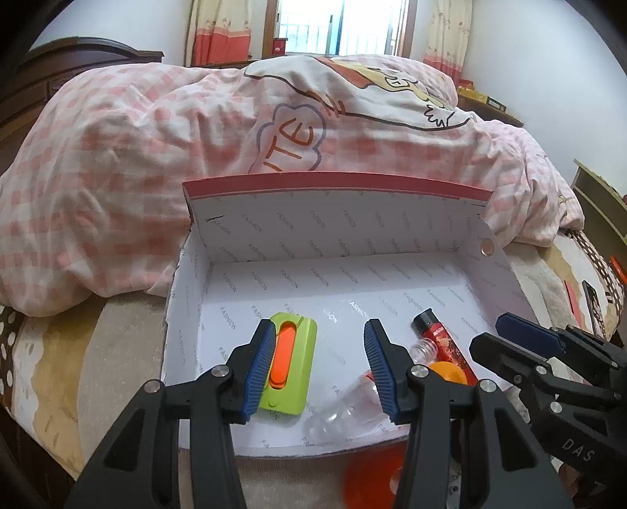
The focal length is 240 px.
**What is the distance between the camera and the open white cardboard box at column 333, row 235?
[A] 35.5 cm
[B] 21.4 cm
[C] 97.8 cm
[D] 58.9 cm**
B

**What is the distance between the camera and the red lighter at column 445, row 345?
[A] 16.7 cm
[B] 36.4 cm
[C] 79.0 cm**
A

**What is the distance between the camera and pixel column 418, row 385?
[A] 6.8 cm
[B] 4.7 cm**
A

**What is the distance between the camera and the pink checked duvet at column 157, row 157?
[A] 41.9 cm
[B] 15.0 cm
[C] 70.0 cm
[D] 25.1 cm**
B

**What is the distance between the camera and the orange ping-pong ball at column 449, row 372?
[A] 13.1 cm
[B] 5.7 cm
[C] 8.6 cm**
A

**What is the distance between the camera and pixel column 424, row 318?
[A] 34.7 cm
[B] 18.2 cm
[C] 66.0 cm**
B

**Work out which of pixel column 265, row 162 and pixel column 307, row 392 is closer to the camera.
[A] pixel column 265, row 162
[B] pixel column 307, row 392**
B

